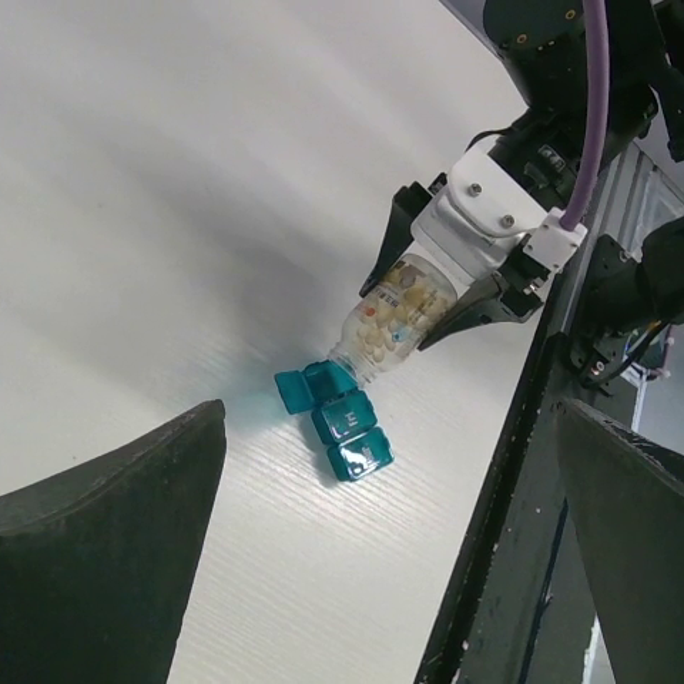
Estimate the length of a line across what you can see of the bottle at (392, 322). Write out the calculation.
True size ≈ 4.7 cm
Edges: (365, 298), (418, 344)
Apparent size = sqrt((418 - 365)^2 + (344 - 298)^2) = 70 px
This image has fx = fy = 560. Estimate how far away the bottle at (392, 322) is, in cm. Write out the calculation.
Distance = focal length * true size / apparent size = 560 * 4.7 / 70 = 37.6 cm
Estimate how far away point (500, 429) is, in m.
0.499
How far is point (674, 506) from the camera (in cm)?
8.4
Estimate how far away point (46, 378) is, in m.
0.326
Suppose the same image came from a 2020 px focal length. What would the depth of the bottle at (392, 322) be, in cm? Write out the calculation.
Distance = focal length * true size / apparent size = 2020 * 4.7 / 70 = 135.6 cm
